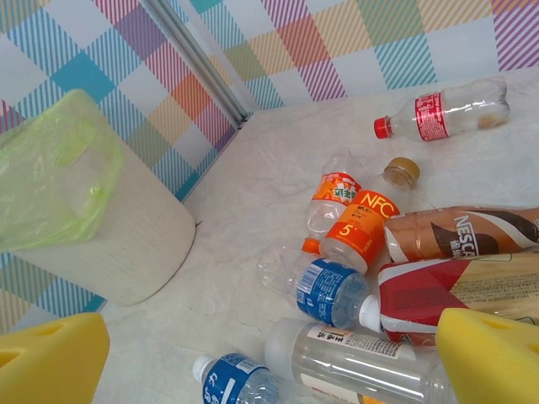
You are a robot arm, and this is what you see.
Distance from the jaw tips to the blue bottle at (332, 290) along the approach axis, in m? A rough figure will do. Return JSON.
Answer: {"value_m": 0.18}
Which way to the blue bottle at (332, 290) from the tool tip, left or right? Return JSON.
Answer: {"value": "right"}
